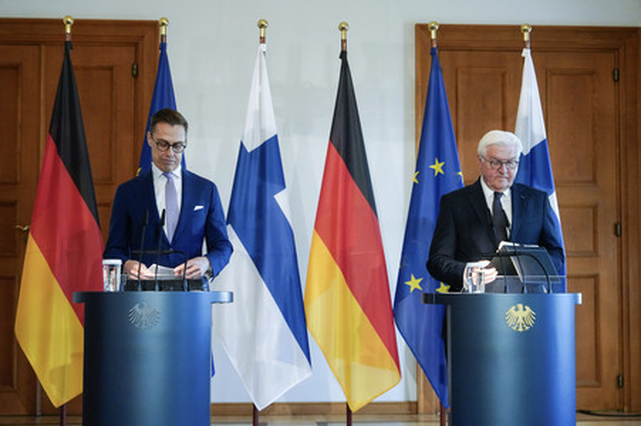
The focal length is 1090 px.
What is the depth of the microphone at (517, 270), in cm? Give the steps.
Edge pixels: (492, 264), (552, 264)
Physical size parallel to the image plane: about 22.6 cm
Size in the image = 552 - 492 = 60 px
Distance = focal length * physical size / size in the image = 1090 * 22.6 / 60 = 410.6 cm
